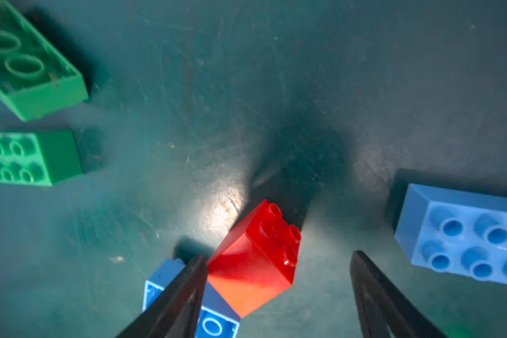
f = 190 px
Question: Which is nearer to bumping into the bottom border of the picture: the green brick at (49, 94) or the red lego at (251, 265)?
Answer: the red lego

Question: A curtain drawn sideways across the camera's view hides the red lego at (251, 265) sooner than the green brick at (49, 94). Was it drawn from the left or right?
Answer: right

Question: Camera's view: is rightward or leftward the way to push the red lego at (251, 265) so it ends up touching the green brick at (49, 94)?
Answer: leftward

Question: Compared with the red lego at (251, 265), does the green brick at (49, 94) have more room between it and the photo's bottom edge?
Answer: yes

